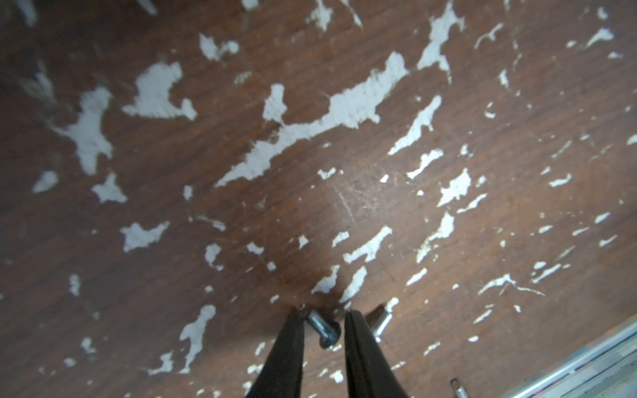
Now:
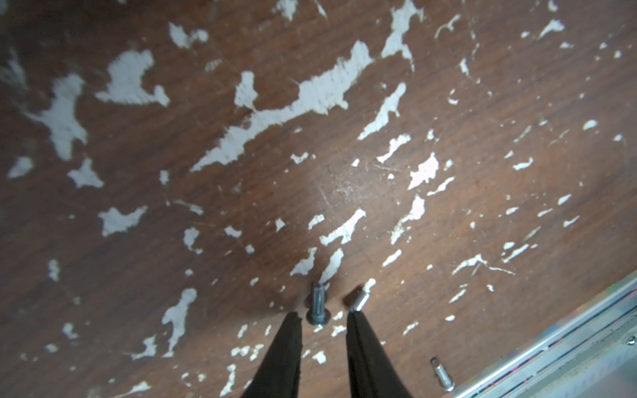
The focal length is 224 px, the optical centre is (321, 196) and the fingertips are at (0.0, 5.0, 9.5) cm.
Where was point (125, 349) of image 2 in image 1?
[142, 364]
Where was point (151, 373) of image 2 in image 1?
[167, 389]
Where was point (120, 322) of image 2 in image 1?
[138, 337]
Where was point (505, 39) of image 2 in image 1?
[550, 49]
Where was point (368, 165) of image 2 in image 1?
[397, 180]
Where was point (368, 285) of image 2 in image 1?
[391, 304]
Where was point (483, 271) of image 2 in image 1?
[511, 291]
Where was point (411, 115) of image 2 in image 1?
[445, 130]
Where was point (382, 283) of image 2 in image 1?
[405, 302]
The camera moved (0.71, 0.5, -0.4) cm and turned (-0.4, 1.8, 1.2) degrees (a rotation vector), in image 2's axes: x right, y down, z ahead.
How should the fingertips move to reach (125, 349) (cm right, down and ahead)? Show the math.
Match in image 1: (142, 364)
Lens distortion: small
Corrected for the turn = (142, 364) rotated by (0.4, -1.8, -1.2) degrees = (135, 370)
Parallax in y = 370 − 349 = 21 px
Pixels from centre = 370 − 196 = 174 px
Depth = (focal length × move down − pixels from centre × move ahead) ÷ parallax = (224 × 0.5 − 174 × (-0.4)) ÷ 21 = (112 − (-69.6)) ÷ 21 = 181.6 ÷ 21 = 8.6 cm
Right of the camera ≈ -7.5 cm
Down from the camera ≈ 5.6 cm
From the fingertips = (right, down, depth) − fingertips = (-7.5, 5.6, 8.6) − (0.0, 5.0, 9.5) = (-7.5, 0.6, -0.9) cm
Is that point where the fingertips would close? no
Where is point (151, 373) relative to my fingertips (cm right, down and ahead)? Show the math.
Match in image 1: (167, 389)
Lens distortion: small
Corrected for the turn = (167, 389) rotated by (0.4, -1.8, -1.2) degrees = (162, 394)
Parallax in y = 394 − 373 = 21 px
Pixels from centre = 394 − 196 = 198 px
Depth = (focal length × move down − pixels from centre × move ahead) ÷ parallax = (224 × 0.5 − 198 × (-0.4)) ÷ 21 = (112 − (-79.2)) ÷ 21 = 191.2 ÷ 21 = 9.1 cm
Right of the camera ≈ -6.9 cm
Down from the camera ≈ 6.8 cm
From the fingertips = (right, down, depth) − fingertips = (-6.9, 6.8, 9.1) − (0.0, 5.0, 9.5) = (-6.9, 1.8, -0.4) cm
Is that point where the fingertips would close? no
